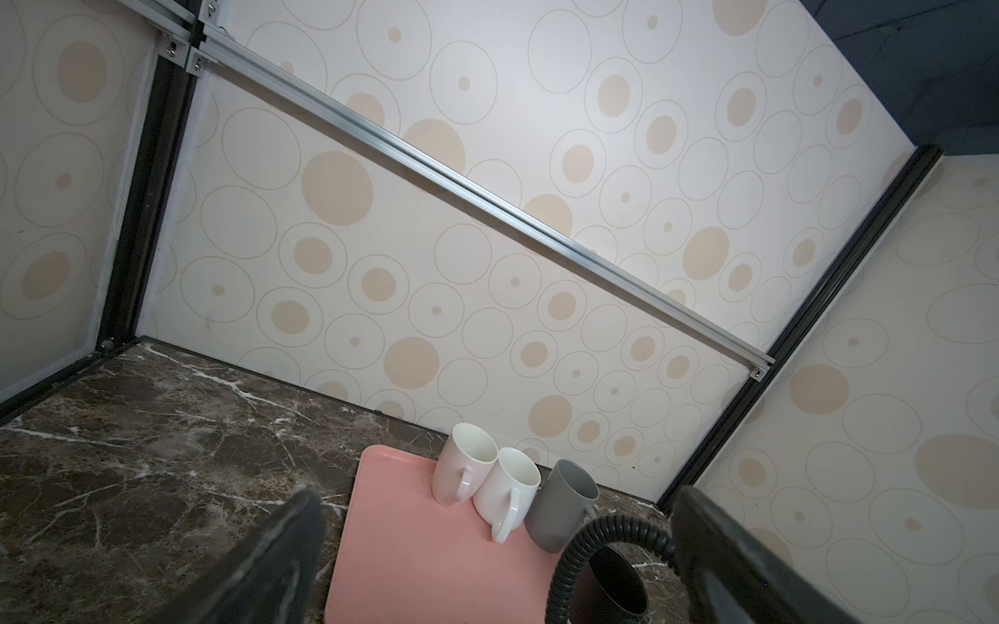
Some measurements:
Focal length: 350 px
Q1. Is it a move to the right to line the TCP up with the pink tray at pixel (421, 564)?
A1. nope

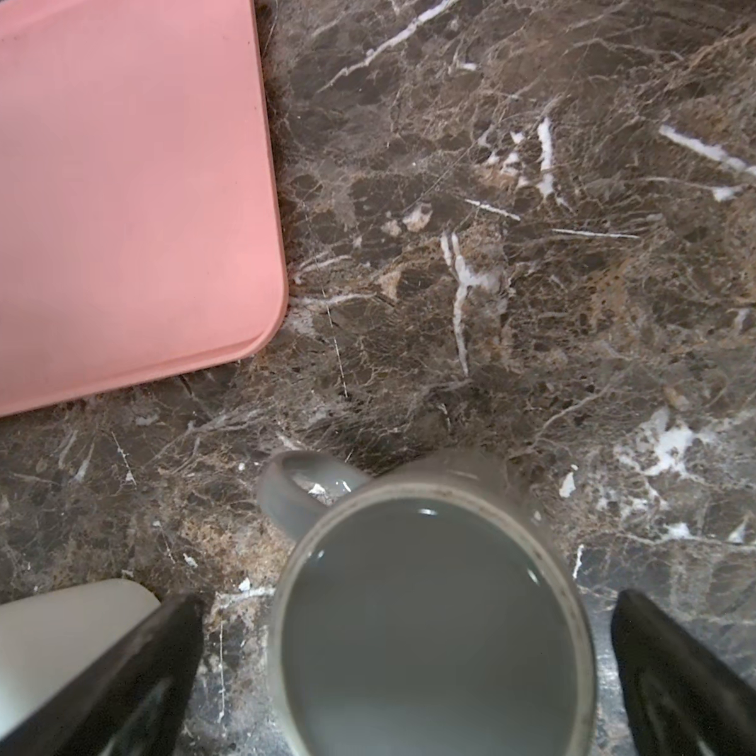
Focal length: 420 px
Q2. Is it a move to the right to line the TCP up with the pink tray at pixel (42, 247)?
A2. nope

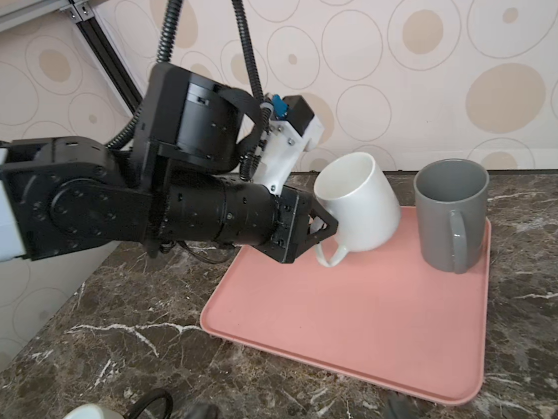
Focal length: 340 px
Q3. Is it a move to the right to line the TCP up with the pink tray at pixel (381, 319)?
A3. yep

